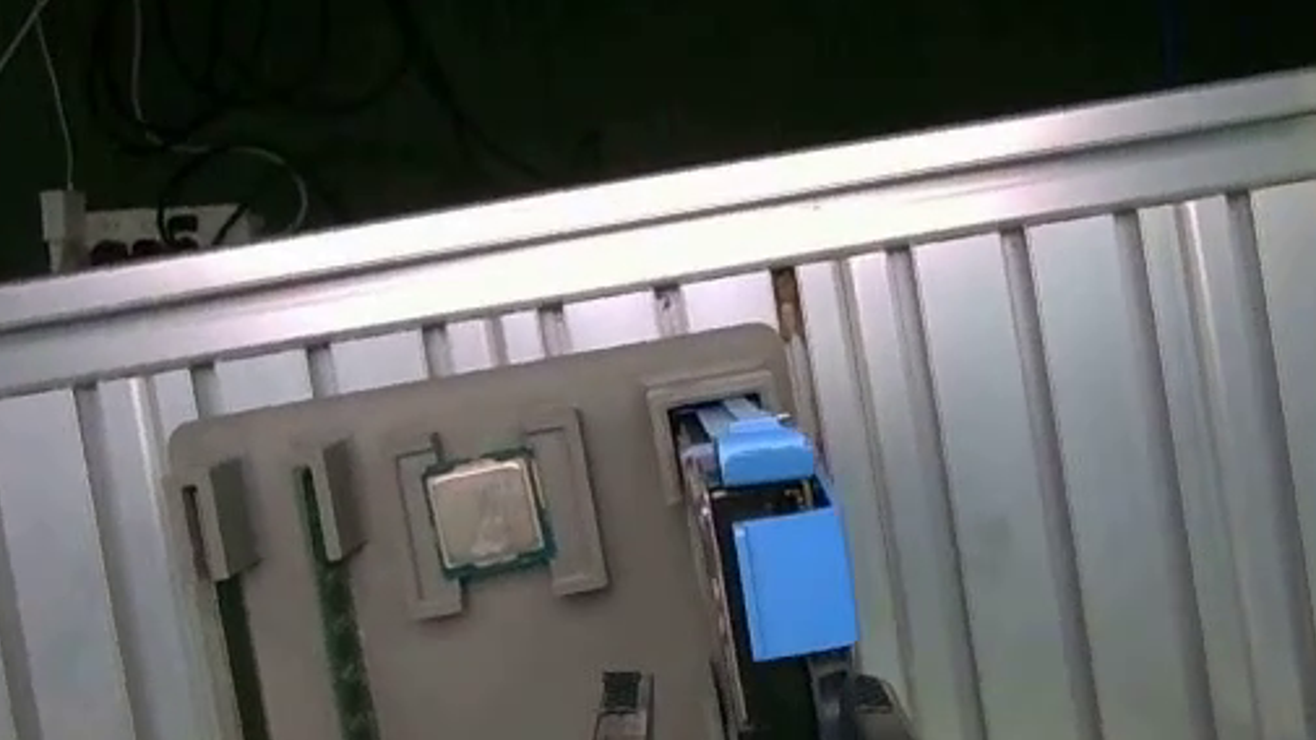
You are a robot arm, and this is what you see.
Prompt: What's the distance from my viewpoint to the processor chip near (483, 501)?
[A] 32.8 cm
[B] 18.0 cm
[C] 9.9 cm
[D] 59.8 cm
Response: A

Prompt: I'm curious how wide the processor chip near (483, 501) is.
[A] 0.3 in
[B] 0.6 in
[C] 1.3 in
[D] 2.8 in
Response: C

